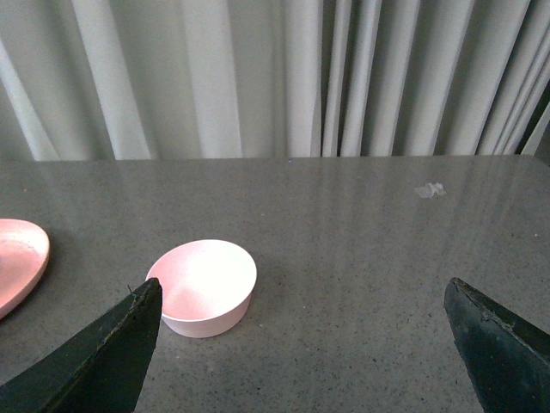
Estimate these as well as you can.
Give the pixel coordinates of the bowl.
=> x=204, y=286
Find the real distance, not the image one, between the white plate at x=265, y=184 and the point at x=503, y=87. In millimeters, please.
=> I don't see any white plate in this image.
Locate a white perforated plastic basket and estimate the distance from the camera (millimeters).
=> I can't answer that: there isn't a white perforated plastic basket in the photo.
